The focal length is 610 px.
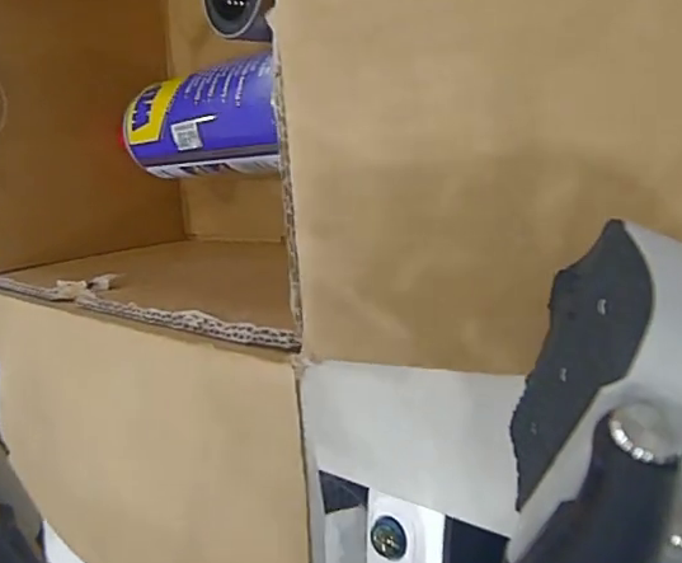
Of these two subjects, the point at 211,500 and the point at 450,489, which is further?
the point at 450,489

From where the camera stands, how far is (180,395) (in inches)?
8.37

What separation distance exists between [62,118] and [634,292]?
400 mm

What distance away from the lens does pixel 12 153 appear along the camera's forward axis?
37.5cm

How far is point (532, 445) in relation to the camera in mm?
96

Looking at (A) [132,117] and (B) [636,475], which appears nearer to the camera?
(B) [636,475]

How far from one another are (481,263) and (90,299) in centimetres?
19.6

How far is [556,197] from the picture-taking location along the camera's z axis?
0.448ft

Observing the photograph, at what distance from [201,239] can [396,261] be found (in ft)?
1.07

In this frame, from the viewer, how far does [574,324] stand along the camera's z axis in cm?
10.0

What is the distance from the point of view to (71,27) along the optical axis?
391 millimetres

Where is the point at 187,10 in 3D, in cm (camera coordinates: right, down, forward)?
(-11.4, -19.9, 42.3)

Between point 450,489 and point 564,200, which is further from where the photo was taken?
point 450,489

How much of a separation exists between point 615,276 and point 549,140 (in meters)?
0.05

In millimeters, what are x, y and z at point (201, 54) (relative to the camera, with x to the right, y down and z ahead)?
(-101, -164, 418)

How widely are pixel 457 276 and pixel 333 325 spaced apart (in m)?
0.04

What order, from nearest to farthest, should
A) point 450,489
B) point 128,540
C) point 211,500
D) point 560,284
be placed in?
point 560,284
point 211,500
point 128,540
point 450,489

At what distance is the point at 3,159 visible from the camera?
371 millimetres

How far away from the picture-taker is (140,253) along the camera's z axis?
415mm

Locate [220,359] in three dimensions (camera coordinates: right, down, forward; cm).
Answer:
(-3.9, 2.4, 19.4)

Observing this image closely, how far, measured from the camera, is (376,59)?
0.478ft

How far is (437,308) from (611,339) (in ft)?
0.22

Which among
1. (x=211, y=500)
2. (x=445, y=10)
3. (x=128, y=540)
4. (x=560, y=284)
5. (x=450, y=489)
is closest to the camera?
(x=560, y=284)
